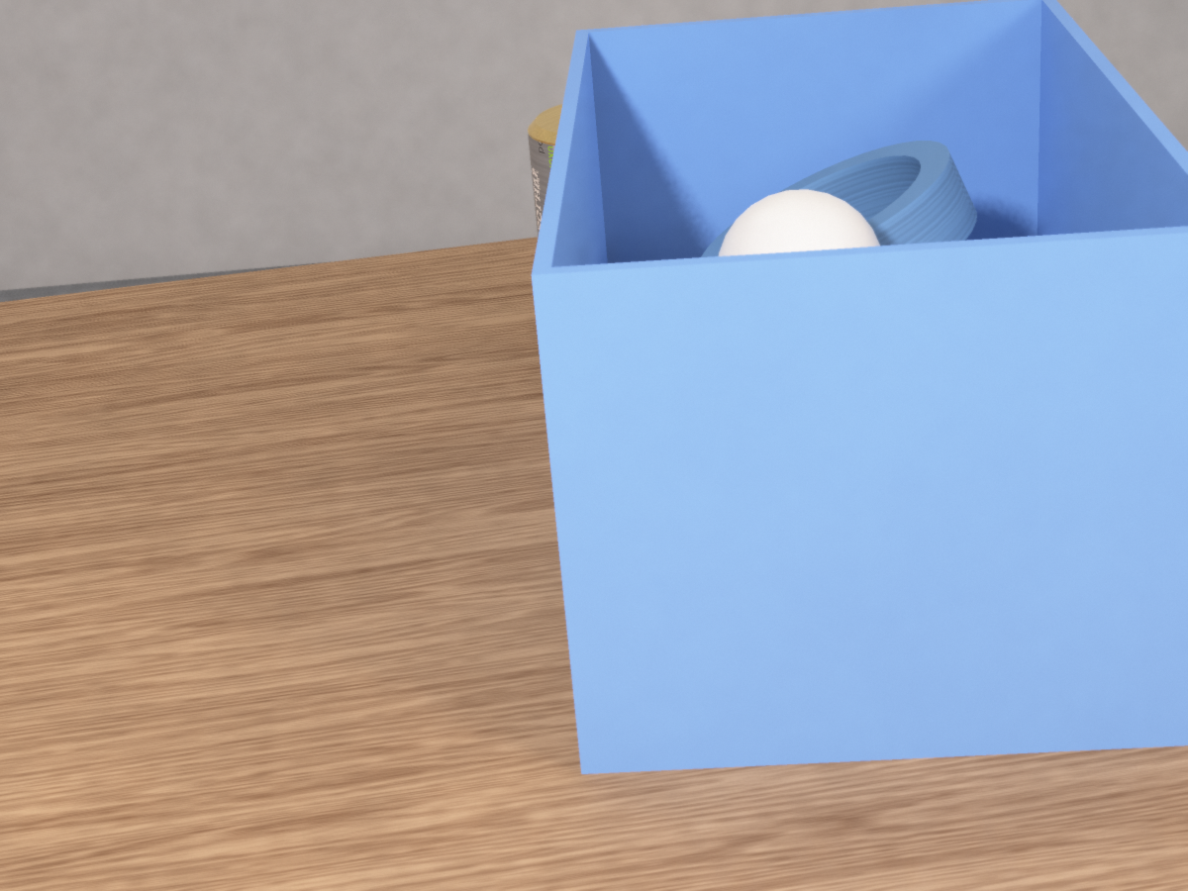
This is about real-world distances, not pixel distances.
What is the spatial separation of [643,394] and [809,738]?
0.129 metres

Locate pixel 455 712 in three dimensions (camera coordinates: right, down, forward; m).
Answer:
(-0.047, 0.091, 0.646)

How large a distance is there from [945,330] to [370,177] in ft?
8.613

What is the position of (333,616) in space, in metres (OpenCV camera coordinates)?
(-0.098, 0.064, 0.712)

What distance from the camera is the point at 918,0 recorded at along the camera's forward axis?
2.993 metres

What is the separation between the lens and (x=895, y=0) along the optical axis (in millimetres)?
2992

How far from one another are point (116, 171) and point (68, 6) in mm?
271

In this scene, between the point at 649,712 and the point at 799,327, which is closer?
the point at 799,327

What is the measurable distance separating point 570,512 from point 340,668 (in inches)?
5.96

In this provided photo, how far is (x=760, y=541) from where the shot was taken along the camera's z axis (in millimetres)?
569

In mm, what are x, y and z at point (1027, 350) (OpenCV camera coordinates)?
(123, -27, 540)

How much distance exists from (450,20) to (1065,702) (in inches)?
99.91

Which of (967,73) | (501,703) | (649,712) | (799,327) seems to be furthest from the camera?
(967,73)

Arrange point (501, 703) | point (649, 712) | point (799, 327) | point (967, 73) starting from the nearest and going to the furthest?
point (799, 327)
point (649, 712)
point (501, 703)
point (967, 73)

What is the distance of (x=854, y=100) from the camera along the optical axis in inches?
31.87

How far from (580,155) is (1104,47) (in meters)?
2.530

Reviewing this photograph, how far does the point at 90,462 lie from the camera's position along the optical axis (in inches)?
33.73

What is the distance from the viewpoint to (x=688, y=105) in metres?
0.813

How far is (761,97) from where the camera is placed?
810mm

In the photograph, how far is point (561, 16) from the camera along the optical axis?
2988 millimetres

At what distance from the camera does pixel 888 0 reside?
2.992m
